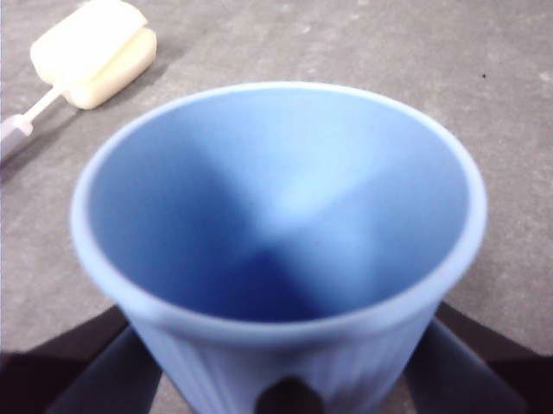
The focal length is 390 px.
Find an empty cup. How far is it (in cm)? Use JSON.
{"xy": [276, 234], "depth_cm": 12.4}
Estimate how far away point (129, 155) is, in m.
0.09
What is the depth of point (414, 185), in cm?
9.0
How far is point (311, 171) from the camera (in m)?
0.11
